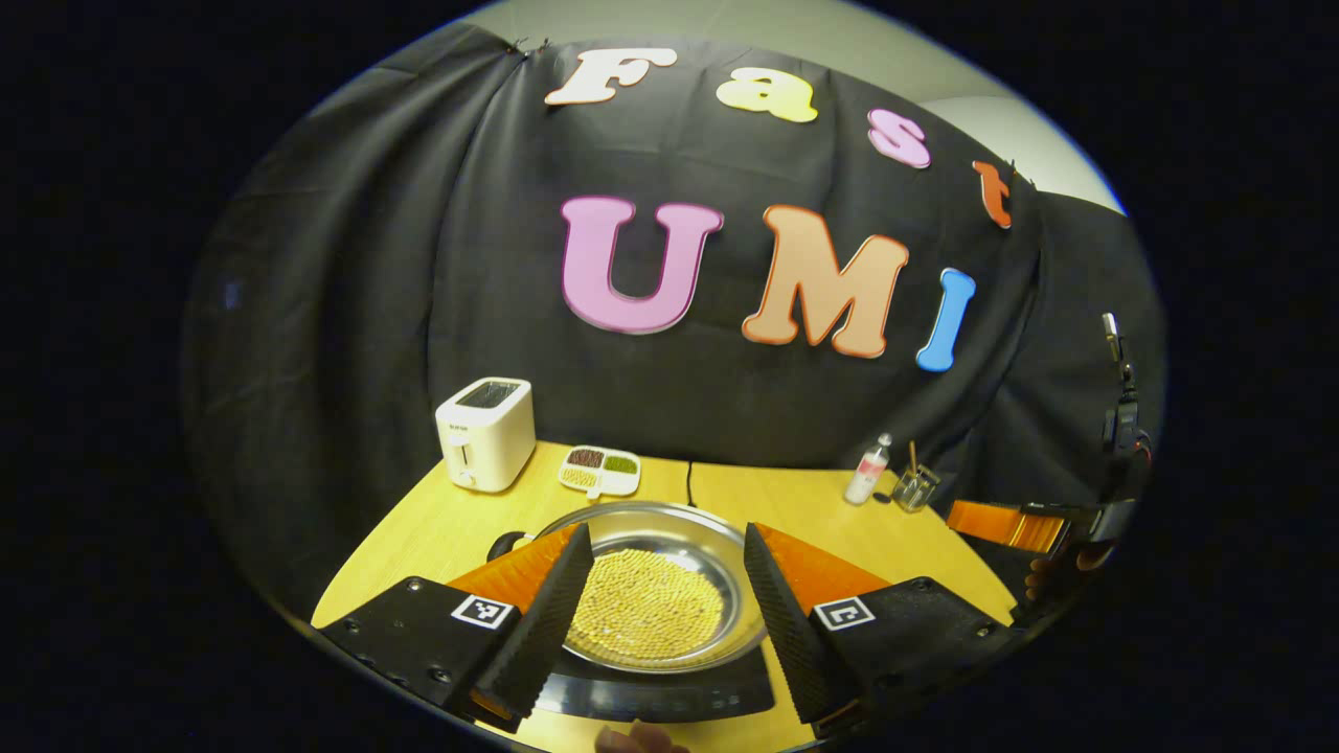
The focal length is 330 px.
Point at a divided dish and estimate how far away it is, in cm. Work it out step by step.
Position in the image: (600, 471)
Edges: (560, 468), (638, 479)
Apparent size = sqrt((638 - 560)**2 + (479 - 468)**2) = 79 px
Actual size ~ 15.4 cm
Distance = focal length * actual size / apparent size = 330 * 15.4 / 79 = 64.3 cm
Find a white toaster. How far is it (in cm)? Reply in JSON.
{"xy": [486, 431], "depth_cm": 45.2}
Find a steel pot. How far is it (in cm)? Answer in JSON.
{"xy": [671, 523], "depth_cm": 40.2}
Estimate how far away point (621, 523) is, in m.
0.396
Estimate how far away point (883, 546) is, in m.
0.468
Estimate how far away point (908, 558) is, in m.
0.424
